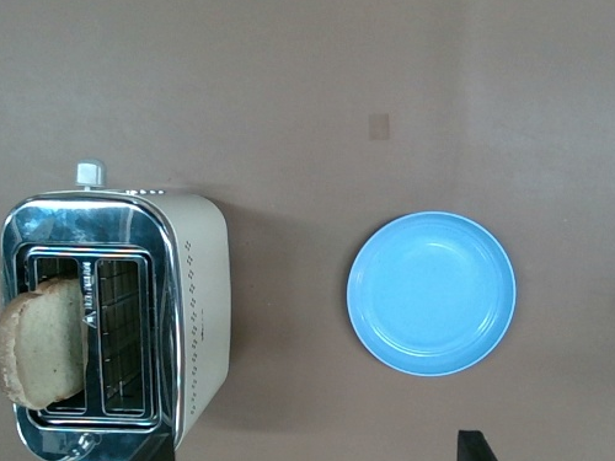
Which would survive longer if the image were gradually cropped from the right: the rounded slice @ <37, 357> or the glossy toaster @ <191, 307>?
[A] the glossy toaster
[B] the rounded slice
[B] the rounded slice
To push the rounded slice @ <37, 357> away from the glossy toaster @ <191, 307>, should I put my hand on the left or right side of the rounded slice @ <37, 357>, as seen from the camera?
[A] right
[B] left
[A] right
